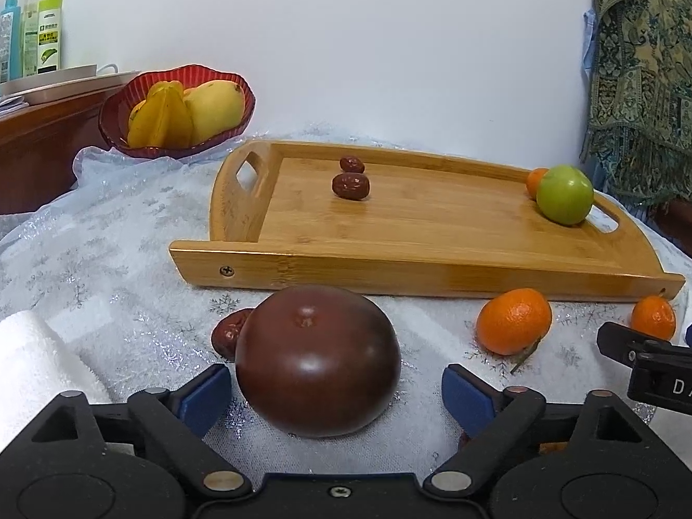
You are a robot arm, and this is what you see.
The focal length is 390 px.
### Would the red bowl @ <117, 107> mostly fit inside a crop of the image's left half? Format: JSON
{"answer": "yes"}

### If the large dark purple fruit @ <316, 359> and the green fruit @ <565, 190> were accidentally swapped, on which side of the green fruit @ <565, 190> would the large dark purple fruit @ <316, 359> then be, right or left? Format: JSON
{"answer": "right"}

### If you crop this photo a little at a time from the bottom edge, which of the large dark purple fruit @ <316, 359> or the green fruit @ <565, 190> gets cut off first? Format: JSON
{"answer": "the large dark purple fruit"}

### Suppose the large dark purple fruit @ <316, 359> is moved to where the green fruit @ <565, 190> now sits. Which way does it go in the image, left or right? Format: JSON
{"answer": "right"}

